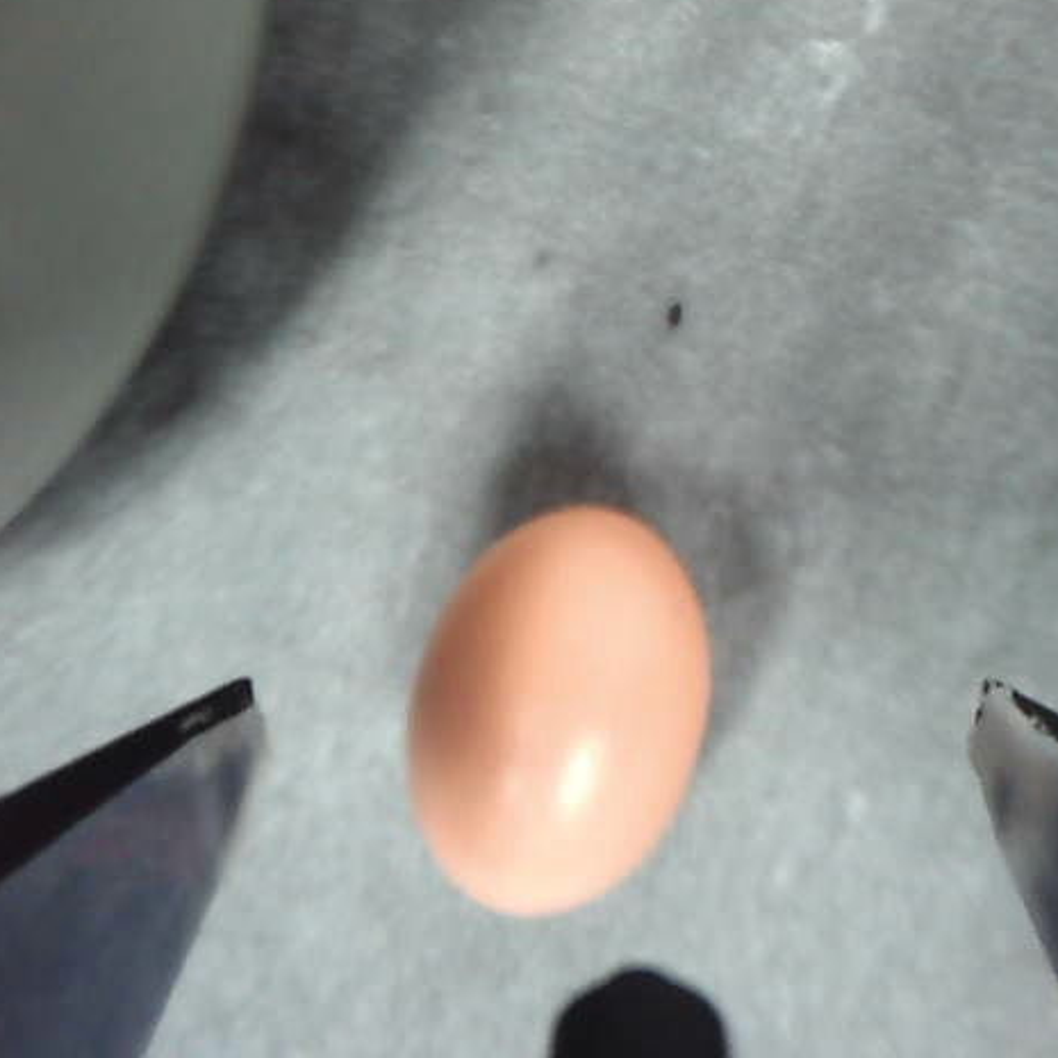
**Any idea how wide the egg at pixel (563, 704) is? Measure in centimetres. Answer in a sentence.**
The true width of the egg at pixel (563, 704) is 4.2 cm.

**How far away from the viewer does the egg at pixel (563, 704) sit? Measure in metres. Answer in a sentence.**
From where the picture was taken, the egg at pixel (563, 704) is about 0.139 m away.

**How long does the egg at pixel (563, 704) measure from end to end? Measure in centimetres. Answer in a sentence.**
At full length, the egg at pixel (563, 704) measures close to 6.0 cm.

